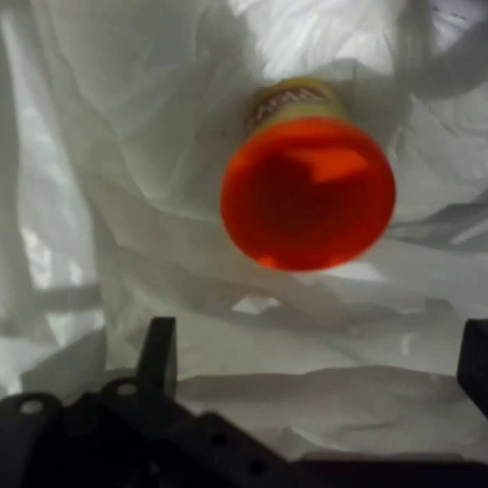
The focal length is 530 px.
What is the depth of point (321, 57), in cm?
17.7
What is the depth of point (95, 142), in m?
0.203
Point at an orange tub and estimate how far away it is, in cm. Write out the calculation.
Location: (308, 203)
Edges: (231, 240), (363, 131)
Size in pixels = sqrt((363 - 231)^2 + (240 - 131)^2) = 171 px
True size ≈ 5.1 cm
Distance from the camera = focal length * true size / size in pixels = 530 * 5.1 / 171 = 15.8 cm
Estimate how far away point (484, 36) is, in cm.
17.2
